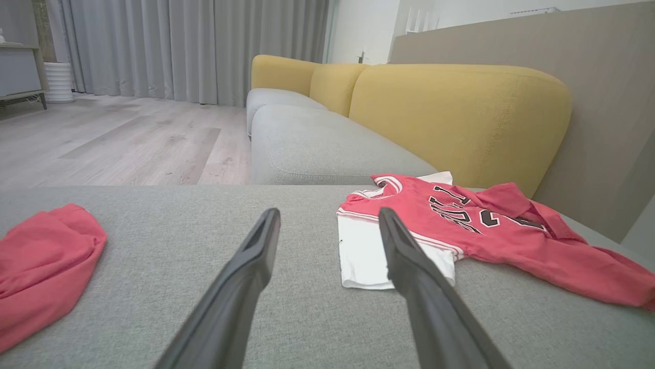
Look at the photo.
In this picture, how far from the camera is the point at (x=105, y=310)? Answer in a sentence. The distance from the camera to the point at (x=105, y=310) is 7.1 inches.
I'd like the distance from the camera to the point at (x=325, y=199). Answer in a sentence. In this image, the depth of the point at (x=325, y=199) is roughly 15.6 inches.
Identify the one closer to the camera: the point at (x=158, y=200) or the point at (x=532, y=297). Answer in a sentence. Of the point at (x=158, y=200) and the point at (x=532, y=297), the one in front from the camera's view is the point at (x=532, y=297).
how about the point at (x=82, y=349), is it farther than 2.5 inches from the camera
True or false? true
So how far away from us is the point at (x=90, y=173) in this picture? Answer in a sentence. The camera is separated from the point at (x=90, y=173) by 44.1 inches.
